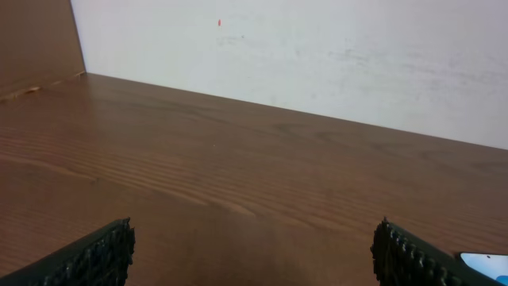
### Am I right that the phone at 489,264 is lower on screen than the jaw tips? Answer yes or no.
Yes

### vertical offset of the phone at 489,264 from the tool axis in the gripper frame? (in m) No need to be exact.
0.18 down

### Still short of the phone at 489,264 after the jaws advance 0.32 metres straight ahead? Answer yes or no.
No

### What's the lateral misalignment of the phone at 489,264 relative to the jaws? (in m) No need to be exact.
0.26 to the right

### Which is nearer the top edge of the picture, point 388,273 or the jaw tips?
The jaw tips

